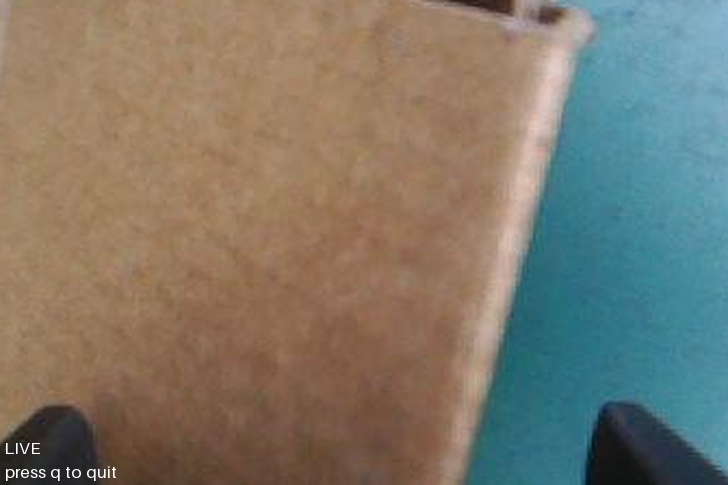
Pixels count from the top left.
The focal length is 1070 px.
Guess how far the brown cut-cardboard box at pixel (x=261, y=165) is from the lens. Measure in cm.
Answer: ~11.1cm
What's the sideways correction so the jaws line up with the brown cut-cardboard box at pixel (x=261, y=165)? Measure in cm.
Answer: left 0.8cm
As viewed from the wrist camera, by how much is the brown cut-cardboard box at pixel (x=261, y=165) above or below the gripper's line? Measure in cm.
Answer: up 3.7cm
